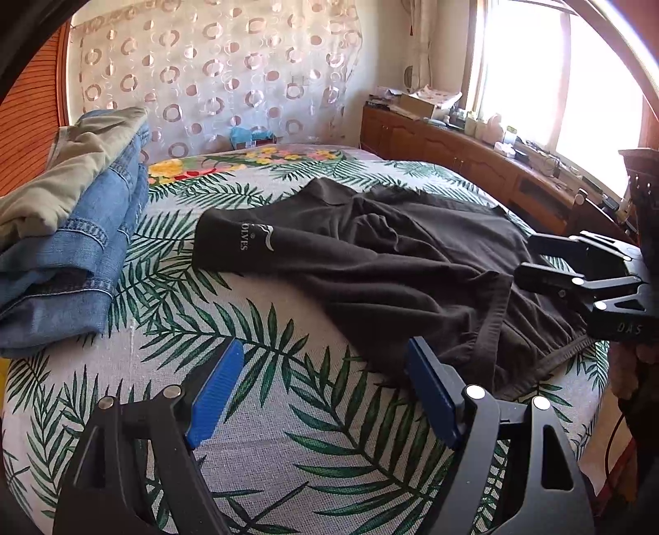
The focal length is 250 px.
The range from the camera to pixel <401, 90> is 1.75m.
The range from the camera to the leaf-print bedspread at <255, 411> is 0.11m.
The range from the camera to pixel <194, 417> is 0.06m.
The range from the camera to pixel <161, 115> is 1.26m.
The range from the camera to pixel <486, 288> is 0.15m.
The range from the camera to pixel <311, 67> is 1.42m.
